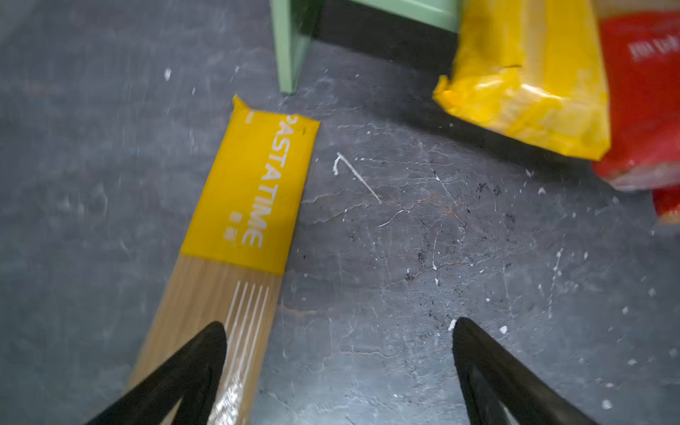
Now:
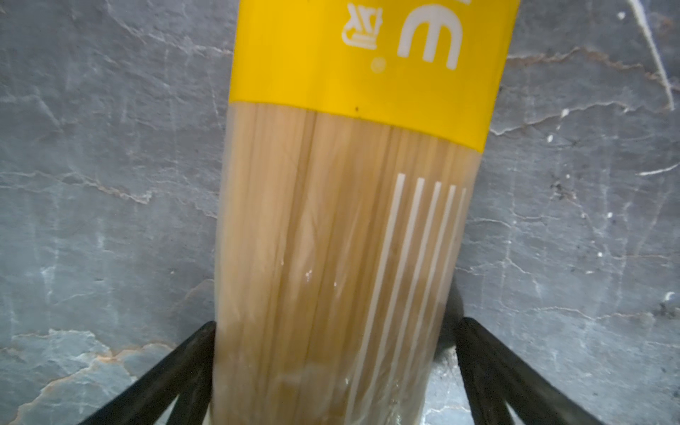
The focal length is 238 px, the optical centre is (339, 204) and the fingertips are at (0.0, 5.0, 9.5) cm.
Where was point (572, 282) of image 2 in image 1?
[369, 273]
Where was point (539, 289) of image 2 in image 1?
[357, 279]
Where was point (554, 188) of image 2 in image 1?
[350, 237]
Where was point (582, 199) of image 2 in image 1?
[362, 239]
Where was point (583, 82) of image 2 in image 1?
[349, 200]
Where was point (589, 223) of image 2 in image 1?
[368, 248]
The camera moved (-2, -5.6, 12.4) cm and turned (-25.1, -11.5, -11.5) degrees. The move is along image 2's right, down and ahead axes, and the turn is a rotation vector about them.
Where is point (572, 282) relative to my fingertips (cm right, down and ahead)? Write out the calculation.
Same point in image 1: (369, 273)
Lens distortion: small
With the camera's turn undone = (369, 273) rotated by (25.1, 11.5, 11.5) degrees = (414, 177)
Disparity in x = 414 - 572 = -158 px
Pixels from centre = 414 - 339 = 75 px
Depth = (focal length * move right - pixels from centre * move ahead) / disparity = (238 * (-2) - 75 * 12.4) / (-158) = (-476 - 930) / (-158) = -1406 / (-158) = 8.9 cm
Right of the camera = (x - centre x) * depth / focal length = (572 - 339) * 8.9 / 238 = 8.7 cm
Down from the camera = (y - centre y) * depth / focal length = (282 - 204) * 8.9 / 238 = 2.9 cm
Offset = (right, down, depth) - fingertips = (8.7, 2.9, 8.9) - (0.0, 5.0, 9.5) = (8.7, -2.1, -0.6) cm
If I closed now, would that point be between the fingertips? no
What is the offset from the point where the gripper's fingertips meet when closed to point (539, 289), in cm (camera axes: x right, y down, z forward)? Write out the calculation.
Same point in image 1: (357, 279)
Lens distortion: small
With the camera's turn undone = (357, 279) rotated by (25.1, 11.5, 11.5) degrees = (400, 180)
Disparity in x = 400 - 539 = -139 px
Pixels from centre = 400 - 339 = 61 px
Depth = (focal length * move right - pixels from centre * move ahead) / disparity = (238 * (-2) - 61 * 12.4) / (-139) = (-476 - 756.4) / (-139) = -1232.4 / (-139) = 8.9 cm
Right of the camera: about 7.4 cm
Down from the camera: about 3.0 cm
Offset = (right, down, depth) - fingertips = (7.4, 3.0, 8.9) - (0.0, 5.0, 9.5) = (7.4, -2.0, -0.6) cm
If I closed now, would that point be between the fingertips? no
